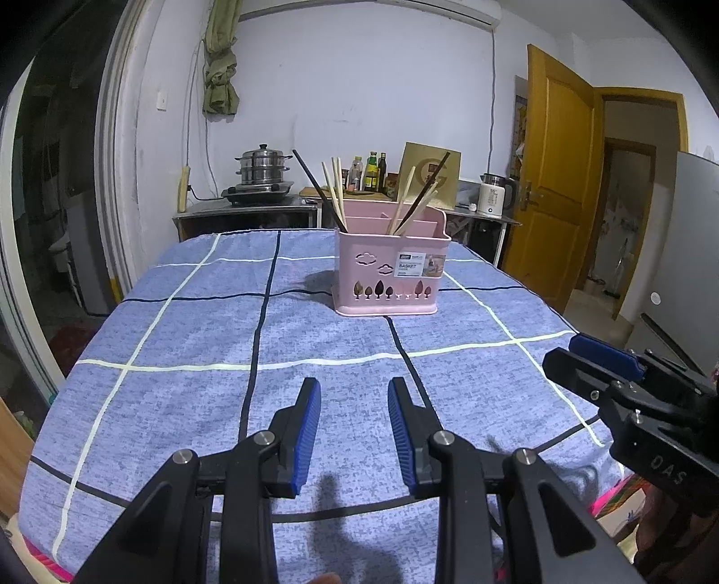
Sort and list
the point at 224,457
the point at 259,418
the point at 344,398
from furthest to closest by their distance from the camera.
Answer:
the point at 344,398
the point at 259,418
the point at 224,457

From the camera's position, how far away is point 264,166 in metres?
1.206

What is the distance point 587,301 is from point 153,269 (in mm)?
3565

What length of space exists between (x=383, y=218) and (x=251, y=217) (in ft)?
3.866

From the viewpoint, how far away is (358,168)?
59.69 inches

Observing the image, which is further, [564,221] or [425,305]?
[564,221]

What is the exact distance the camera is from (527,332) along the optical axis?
35.3cm

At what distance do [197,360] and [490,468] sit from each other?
11.37 inches

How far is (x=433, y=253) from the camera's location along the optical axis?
342 millimetres

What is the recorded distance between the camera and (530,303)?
0.436 meters

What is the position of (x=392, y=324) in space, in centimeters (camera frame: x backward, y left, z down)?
(-35.2, -4.7, 1.2)

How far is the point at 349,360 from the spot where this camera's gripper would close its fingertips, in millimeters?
158

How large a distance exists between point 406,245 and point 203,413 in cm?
29.0

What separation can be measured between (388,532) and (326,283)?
36.4 cm

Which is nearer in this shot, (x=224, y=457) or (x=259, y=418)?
(x=224, y=457)

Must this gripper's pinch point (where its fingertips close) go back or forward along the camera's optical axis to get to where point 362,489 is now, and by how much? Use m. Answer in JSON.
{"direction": "forward", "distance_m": 0.036}

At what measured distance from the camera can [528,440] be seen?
19.8cm

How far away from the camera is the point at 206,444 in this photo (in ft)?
0.590

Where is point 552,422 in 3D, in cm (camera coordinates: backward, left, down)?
(-21.3, -19.9, 11.0)

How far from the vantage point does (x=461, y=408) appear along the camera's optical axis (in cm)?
23.7

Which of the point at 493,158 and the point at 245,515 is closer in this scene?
the point at 245,515

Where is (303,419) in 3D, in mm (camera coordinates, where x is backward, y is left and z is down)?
(-87, 18, 35)

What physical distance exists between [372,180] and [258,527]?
5.670 feet

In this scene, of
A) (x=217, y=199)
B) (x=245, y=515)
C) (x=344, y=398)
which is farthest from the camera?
(x=217, y=199)

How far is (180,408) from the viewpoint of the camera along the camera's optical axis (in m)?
0.204

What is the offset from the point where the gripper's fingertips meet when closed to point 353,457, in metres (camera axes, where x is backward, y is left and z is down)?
(-0.059, 0.002, 0.074)

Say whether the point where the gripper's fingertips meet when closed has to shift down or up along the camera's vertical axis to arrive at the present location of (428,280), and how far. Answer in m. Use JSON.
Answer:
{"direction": "up", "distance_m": 0.081}
